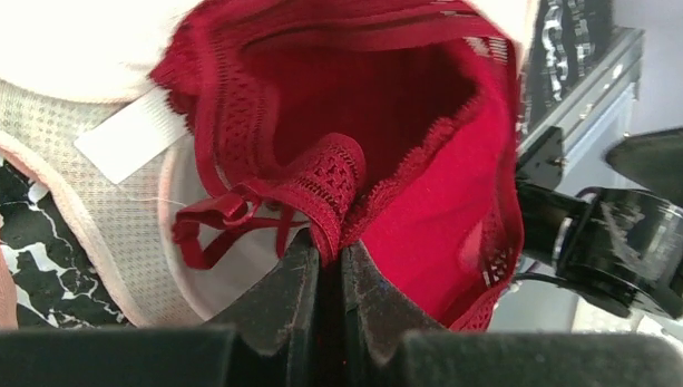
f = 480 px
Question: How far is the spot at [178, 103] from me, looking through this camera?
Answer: Approx. 18.7 cm.

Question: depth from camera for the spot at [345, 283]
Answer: Approx. 9.8 cm.

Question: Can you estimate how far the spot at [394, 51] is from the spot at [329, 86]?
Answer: Approx. 2.4 cm.

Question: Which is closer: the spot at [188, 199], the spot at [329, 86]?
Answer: The spot at [329, 86].

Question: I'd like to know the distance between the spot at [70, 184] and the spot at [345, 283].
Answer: Approx. 12.8 cm.

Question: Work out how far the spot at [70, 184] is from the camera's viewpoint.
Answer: Approx. 17.5 cm.

